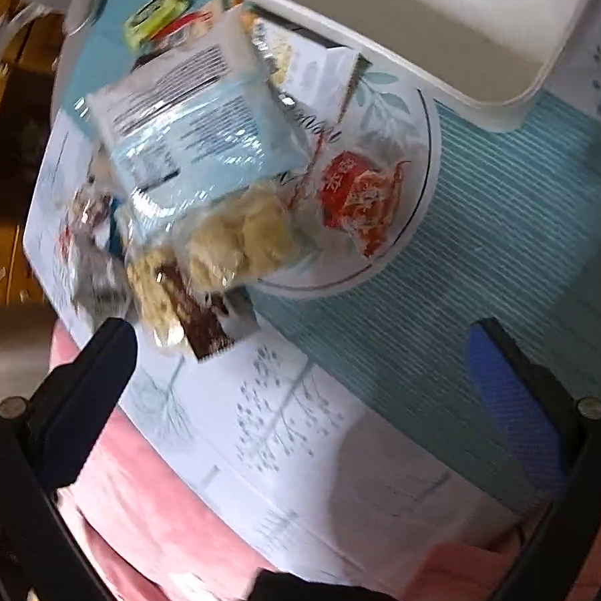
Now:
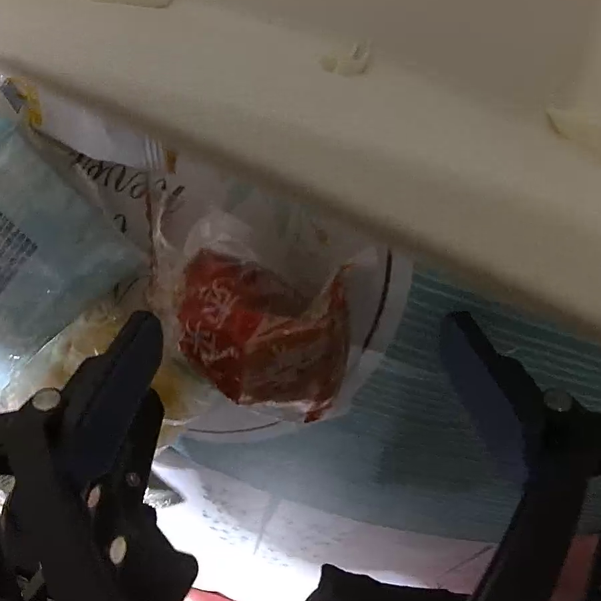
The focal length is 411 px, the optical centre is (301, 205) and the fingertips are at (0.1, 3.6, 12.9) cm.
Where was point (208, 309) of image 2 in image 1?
[342, 168]
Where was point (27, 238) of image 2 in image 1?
[255, 127]
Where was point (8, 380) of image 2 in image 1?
[184, 208]
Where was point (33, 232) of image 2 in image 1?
[259, 126]
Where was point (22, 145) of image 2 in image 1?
[268, 88]
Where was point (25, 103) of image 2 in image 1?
[276, 72]
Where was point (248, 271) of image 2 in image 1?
[364, 157]
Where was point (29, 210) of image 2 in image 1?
[262, 116]
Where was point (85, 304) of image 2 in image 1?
[261, 177]
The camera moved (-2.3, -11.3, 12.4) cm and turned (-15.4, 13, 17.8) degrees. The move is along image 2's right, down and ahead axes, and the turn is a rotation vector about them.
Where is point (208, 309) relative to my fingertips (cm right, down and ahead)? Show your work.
Same point in image 1: (342, 168)
Lens distortion: small
Without the rotation = (342, 168) rotated by (15.4, -13, -17.8) degrees = (216, 55)
Parallax in y = 55 - 309 = -254 px
Pixels from centre = 55 - 205 = -150 px
Depth = (focal length · move down - pixels from centre · move ahead) / parallax = (411 · (-11.3) - (-150) · 12.4) / (-254) = (-4644.3 - (-1860)) / (-254) = -2784.3 / (-254) = 11.0 cm
Right of the camera ≈ -2.6 cm
Down from the camera ≈ 2.9 cm
Offset = (right, down, depth) - fingertips = (-2.6, 2.9, 11.0) - (0.1, 3.6, 12.9) = (-2.7, -0.7, -1.9) cm
Is that point where the fingertips would close? maybe
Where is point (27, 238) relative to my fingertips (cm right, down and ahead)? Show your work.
Same point in image 1: (255, 127)
Lens distortion: large, but it mostly cancels out here
Without the rotation = (255, 127) rotated by (15.4, -13, -17.8) degrees = (104, 33)
Parallax in y = 33 - 238 = -205 px
Pixels from centre = 33 - 205 = -172 px
Depth = (focal length · move down - pixels from centre · move ahead) / parallax = (411 · (-11.3) - (-172) · 12.4) / (-205) = (-4644.3 - (-2132.8)) / (-205) = -2511.5 / (-205) = 12.3 cm
Right of the camera ≈ -9.8 cm
Down from the camera ≈ 1.2 cm
Offset = (right, down, depth) - fingertips = (-9.8, 1.2, 12.3) - (0.1, 3.6, 12.9) = (-9.9, -2.4, -0.6) cm
Is that point where the fingertips would close? no
